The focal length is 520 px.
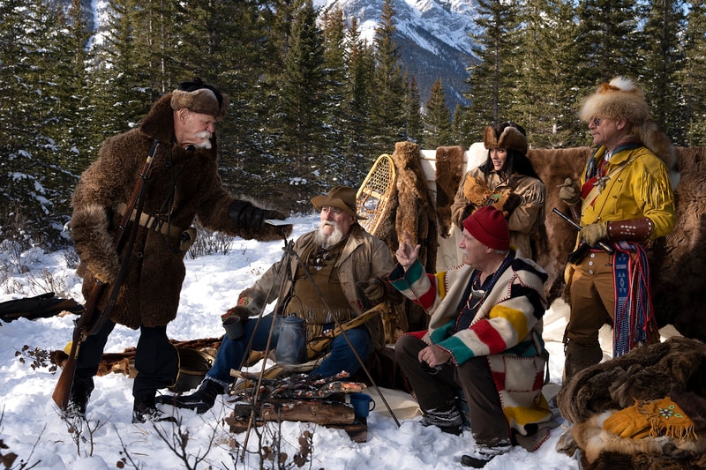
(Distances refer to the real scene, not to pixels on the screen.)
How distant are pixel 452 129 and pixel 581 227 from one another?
3340 cm

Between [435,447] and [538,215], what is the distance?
189 cm

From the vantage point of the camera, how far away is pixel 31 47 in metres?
13.0

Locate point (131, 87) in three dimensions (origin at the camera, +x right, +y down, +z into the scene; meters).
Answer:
(-5.89, -3.91, 13.77)

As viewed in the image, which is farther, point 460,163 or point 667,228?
point 460,163

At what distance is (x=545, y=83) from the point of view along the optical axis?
61.1 feet

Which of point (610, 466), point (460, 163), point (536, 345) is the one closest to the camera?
point (610, 466)

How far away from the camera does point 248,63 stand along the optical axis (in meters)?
16.0

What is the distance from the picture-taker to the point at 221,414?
9.62 feet

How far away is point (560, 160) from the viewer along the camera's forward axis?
4.51m

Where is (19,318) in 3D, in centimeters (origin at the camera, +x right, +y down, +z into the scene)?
(-297, 75, 463)

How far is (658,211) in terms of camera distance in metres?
2.86

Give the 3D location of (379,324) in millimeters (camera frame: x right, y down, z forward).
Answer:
(180, 616, 3586)

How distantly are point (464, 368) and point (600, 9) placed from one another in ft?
68.6

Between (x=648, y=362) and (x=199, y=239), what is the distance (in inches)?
307

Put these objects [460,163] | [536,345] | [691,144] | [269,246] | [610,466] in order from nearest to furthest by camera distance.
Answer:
[610,466]
[536,345]
[460,163]
[269,246]
[691,144]

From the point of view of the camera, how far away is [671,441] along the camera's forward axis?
2.01 metres

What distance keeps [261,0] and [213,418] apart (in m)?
17.6

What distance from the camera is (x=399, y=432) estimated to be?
9.27 ft

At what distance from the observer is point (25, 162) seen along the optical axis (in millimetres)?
11250

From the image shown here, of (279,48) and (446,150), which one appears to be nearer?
(446,150)

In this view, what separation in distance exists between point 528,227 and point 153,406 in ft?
8.77

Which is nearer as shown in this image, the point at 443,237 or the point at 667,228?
the point at 667,228
